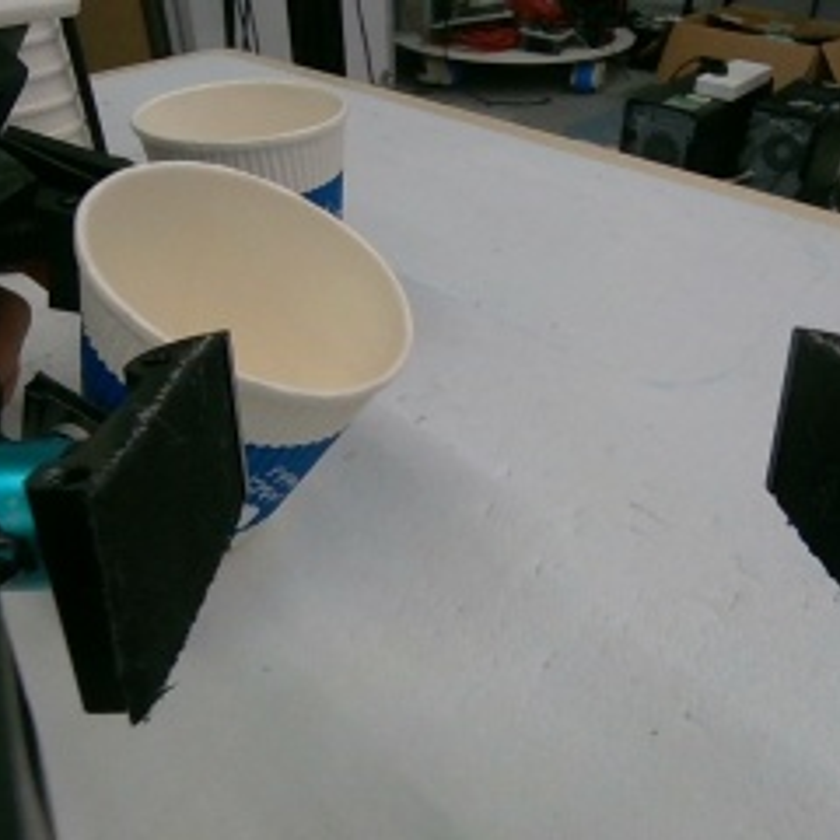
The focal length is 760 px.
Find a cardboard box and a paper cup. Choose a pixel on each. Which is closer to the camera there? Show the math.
Cardboard box: pixel (820, 50), depth ≈ 222.4 cm
Paper cup: pixel (215, 253), depth ≈ 20.1 cm
Depths: 20.1 < 222.4
Closer: paper cup
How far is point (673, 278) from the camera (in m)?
0.374
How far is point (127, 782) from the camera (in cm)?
17.8
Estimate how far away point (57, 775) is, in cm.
17.9
